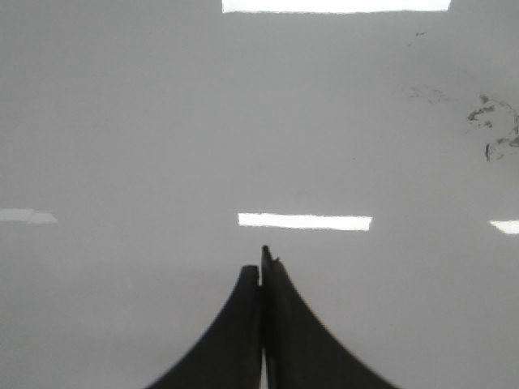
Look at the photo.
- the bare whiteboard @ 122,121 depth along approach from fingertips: 24.9 centimetres.
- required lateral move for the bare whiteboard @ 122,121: Left.
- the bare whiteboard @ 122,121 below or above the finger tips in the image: Above.
